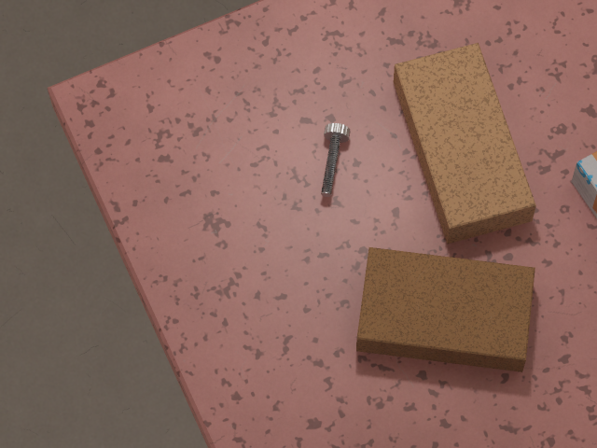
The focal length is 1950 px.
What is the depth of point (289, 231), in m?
1.074
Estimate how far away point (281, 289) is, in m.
1.061
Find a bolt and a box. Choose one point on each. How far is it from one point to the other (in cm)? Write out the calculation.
Bolt: pixel (335, 138), depth ~ 108.4 cm
Box: pixel (464, 143), depth ~ 106.6 cm
Difference across the image ~ 7.0 cm
Depth difference = 108.4 - 106.6 = 1.8 cm
Distance = sqrt(difference across the image**2 + depth difference**2) = sqrt(7.0**2 + 1.8**2) = 7.2 cm
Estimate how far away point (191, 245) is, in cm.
107.2
